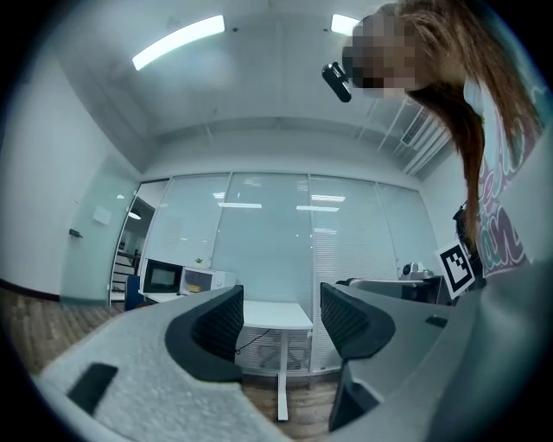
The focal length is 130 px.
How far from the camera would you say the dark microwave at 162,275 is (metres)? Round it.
Approx. 0.7m
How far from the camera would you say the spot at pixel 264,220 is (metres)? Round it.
Approx. 1.4m
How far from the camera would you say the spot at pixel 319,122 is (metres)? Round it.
Approx. 2.0m
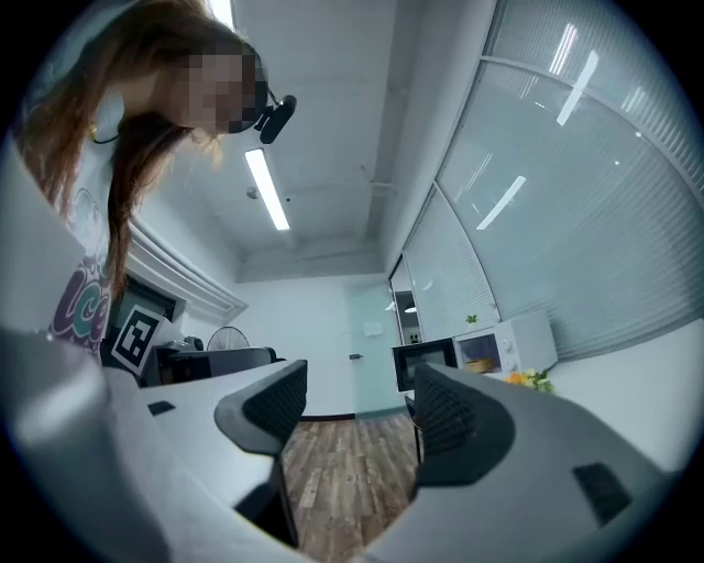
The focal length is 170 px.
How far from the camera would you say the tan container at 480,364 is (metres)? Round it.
Approx. 0.6m
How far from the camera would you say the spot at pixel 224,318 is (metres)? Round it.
Approx. 2.7m
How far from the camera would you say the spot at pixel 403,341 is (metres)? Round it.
Approx. 2.6m
